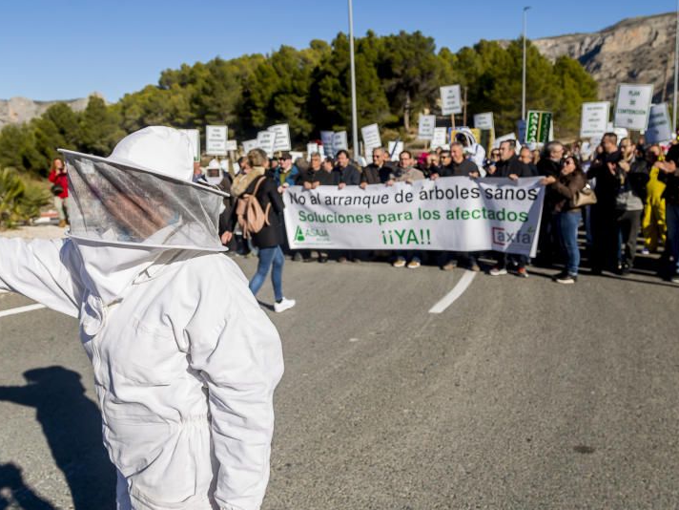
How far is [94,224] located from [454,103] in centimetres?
1979

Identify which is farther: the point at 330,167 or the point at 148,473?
the point at 330,167

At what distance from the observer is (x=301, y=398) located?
4.59m

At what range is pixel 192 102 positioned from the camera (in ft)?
235

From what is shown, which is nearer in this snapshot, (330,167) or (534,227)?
(534,227)

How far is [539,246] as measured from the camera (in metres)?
10.1

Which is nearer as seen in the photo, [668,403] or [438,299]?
[668,403]

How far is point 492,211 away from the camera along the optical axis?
966 centimetres

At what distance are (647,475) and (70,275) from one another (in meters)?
3.25

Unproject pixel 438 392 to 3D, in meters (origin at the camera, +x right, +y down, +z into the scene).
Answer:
(0.75, 1.05, 4.74)

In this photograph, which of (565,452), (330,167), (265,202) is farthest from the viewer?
(330,167)

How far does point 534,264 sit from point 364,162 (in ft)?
28.5

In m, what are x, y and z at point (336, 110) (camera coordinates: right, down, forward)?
(-0.35, -13.00, 54.45)

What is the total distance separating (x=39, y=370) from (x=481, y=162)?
13.2 m

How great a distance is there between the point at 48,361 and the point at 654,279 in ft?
26.0

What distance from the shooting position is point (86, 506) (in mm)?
3137

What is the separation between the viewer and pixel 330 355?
220 inches

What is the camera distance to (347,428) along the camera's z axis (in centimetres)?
412

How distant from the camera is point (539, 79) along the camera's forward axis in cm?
5505

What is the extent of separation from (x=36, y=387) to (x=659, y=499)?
171 inches

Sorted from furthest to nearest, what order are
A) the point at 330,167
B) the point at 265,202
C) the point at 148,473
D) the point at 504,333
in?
the point at 330,167 > the point at 265,202 > the point at 504,333 > the point at 148,473

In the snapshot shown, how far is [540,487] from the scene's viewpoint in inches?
134

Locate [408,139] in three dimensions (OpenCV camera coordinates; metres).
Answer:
(6.27, -10.56, 56.17)
